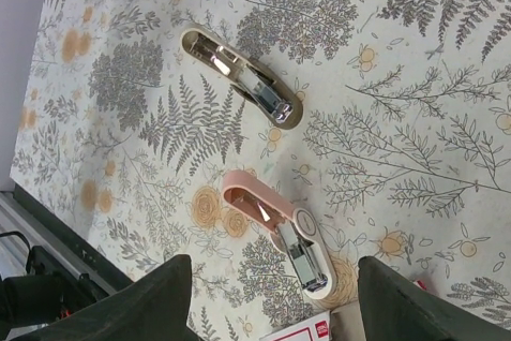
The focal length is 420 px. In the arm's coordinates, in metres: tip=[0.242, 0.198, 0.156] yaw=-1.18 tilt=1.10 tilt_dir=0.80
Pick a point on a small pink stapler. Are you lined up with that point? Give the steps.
Small pink stapler: at (291, 225)
Going straight down, the gripper lands at: (423, 258)
Offset right in the image ≈ -0.086 m
Offset up in the image ≈ 0.022 m
Image right, in the arm's axes = (cos(yaw), sin(yaw)) = (cos(-1.18), sin(-1.18)) = (0.381, -0.925)
Image up, in the arm's axes = (-sin(yaw), cos(yaw)) = (0.925, 0.381)
Move = offset right × image right + offset up × image up = -0.086 × (0.381, -0.925) + 0.022 × (0.925, 0.381) = (-0.012, 0.088) m
New position = tip + move = (0.242, 0.198) + (-0.012, 0.088) = (0.230, 0.286) m
Length of the move = √((-0.012)² + 0.088²) = 0.089 m
Lined up (within 0.02 m)? 0.089 ≥ 0.02, so no
